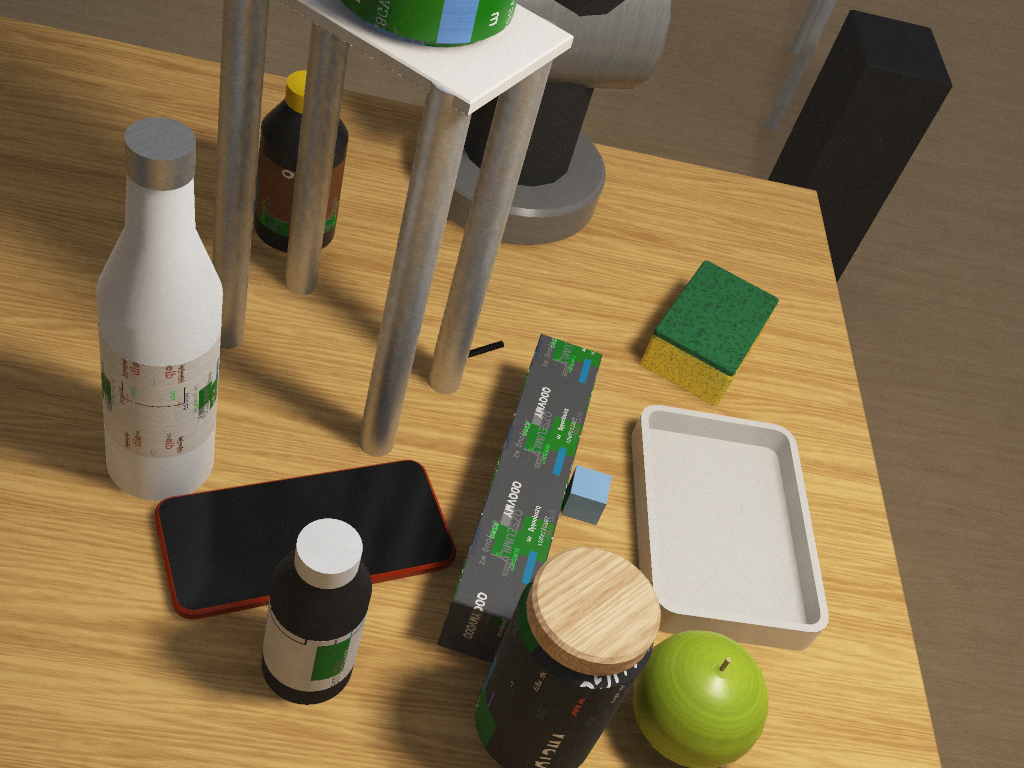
the cube at (586, 495) vs the bottle at (316, 614) closest: The bottle
additional distance the tray at (726, 528) beyond the jar at (567, 659): 22 centimetres
the cube at (586, 495) to the tray at (726, 528) straight line: 10 centimetres
